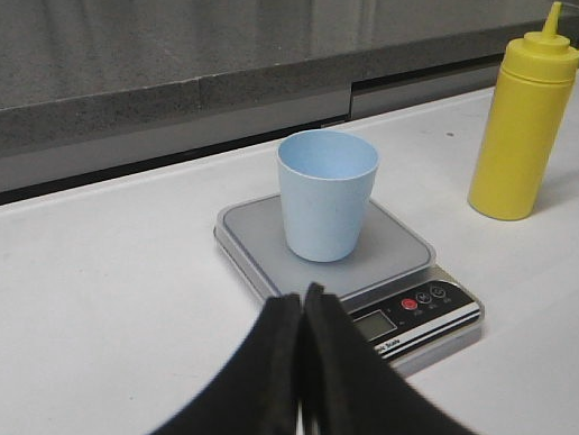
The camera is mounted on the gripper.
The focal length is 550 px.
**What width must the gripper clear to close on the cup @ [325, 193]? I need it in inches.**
2.5 in.

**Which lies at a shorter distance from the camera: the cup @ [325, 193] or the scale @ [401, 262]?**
The cup.

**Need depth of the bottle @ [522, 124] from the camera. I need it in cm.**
49.7 cm.

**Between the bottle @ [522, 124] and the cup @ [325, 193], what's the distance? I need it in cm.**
22.7 cm.

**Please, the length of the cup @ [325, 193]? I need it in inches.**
4.1 in.

